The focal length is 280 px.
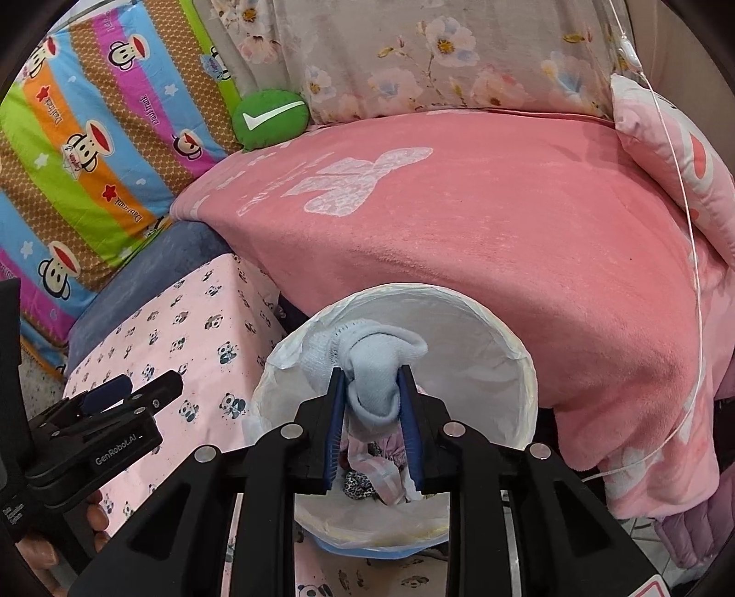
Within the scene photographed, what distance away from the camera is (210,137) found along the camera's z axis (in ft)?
3.024

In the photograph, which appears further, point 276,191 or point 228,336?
point 276,191

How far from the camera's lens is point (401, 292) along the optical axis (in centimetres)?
29.5

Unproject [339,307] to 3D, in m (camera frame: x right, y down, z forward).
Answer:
(-0.031, -0.002, 0.299)

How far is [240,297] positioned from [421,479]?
42.9 cm

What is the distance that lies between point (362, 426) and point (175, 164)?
1243 mm

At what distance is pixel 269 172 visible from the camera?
0.678 m

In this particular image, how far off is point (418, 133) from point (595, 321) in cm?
58.0

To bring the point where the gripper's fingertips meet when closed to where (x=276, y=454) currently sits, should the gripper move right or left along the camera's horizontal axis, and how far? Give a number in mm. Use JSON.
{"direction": "left", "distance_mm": 26}

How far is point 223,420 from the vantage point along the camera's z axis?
0.252m

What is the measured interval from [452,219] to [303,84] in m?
1.078

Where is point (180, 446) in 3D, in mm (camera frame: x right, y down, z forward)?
(-211, 153, 239)

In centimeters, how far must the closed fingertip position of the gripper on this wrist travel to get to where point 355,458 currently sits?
25.4

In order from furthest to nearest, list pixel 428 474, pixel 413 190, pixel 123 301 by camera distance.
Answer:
pixel 123 301 → pixel 413 190 → pixel 428 474

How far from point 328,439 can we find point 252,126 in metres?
1.316

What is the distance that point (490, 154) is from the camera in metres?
0.408

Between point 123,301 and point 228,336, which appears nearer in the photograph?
point 228,336

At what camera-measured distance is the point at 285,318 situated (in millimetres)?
667

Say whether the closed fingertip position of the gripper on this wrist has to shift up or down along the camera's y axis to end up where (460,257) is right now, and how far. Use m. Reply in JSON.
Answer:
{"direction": "up", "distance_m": 0.088}

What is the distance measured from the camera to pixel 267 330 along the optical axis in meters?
0.467

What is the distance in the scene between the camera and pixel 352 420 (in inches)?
4.41

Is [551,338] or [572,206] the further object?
[572,206]

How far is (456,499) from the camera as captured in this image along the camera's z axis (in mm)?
56

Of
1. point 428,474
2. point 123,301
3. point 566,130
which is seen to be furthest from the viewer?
point 123,301

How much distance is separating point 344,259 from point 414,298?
125 mm

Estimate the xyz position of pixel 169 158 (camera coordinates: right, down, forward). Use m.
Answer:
(-0.794, -0.600, 0.807)

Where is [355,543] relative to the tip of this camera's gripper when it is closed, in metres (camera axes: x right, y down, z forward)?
(-0.010, 0.118, 0.012)
